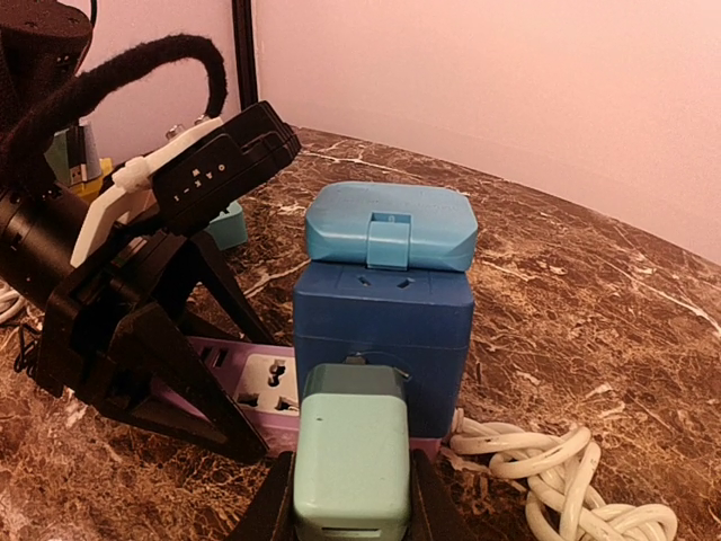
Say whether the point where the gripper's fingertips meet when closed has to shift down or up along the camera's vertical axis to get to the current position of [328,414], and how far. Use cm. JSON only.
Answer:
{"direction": "up", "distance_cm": 1.8}

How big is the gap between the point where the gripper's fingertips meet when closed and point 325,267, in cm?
6.2

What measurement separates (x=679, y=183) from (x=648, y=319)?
0.739 ft

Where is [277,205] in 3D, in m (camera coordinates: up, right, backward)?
(0.069, -0.076, -0.398)

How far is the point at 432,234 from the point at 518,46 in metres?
0.43

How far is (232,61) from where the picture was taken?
2.342 ft

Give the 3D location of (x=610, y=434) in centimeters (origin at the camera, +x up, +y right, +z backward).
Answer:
(-9.2, 14.6, -17.0)

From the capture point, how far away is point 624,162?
0.37 meters

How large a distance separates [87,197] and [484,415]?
0.957ft

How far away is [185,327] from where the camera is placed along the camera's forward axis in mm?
200

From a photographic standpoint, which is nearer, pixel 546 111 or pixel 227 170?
pixel 227 170

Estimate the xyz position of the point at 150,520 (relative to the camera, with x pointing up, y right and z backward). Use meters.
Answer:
(-0.117, -0.094, -0.139)

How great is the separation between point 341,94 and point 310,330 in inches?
23.35

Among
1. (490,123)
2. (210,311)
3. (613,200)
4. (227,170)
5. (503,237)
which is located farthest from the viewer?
(490,123)

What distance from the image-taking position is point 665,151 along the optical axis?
332mm

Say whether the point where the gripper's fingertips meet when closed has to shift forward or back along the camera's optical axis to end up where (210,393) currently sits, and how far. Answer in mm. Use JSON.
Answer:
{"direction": "forward", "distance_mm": 46}

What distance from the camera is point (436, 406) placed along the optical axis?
0.12 metres

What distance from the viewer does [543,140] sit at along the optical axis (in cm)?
43.5

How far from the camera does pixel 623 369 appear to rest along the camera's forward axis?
20.8cm

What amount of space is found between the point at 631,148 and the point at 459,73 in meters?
0.25

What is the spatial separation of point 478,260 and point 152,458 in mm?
276

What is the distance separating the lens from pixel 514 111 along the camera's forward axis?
1.457ft

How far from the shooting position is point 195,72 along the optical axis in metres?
0.66

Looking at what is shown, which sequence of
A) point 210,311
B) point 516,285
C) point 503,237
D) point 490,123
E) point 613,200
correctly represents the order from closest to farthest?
point 210,311 → point 516,285 → point 503,237 → point 613,200 → point 490,123

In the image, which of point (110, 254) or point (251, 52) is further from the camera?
point (251, 52)

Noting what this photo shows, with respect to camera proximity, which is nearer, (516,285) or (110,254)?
(110,254)

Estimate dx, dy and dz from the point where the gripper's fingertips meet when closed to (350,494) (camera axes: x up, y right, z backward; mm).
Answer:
(7, 0, 24)
